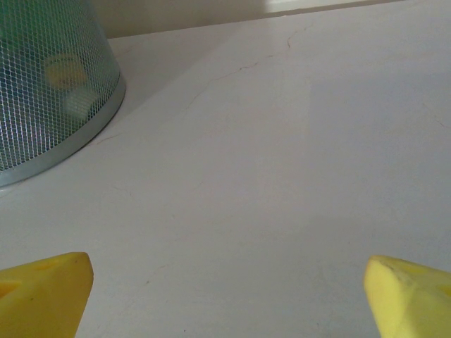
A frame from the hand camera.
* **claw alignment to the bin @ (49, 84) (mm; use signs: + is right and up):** (-140, +35)
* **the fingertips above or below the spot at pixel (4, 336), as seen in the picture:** above
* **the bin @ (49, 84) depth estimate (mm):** 215
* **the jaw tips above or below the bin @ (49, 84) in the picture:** below
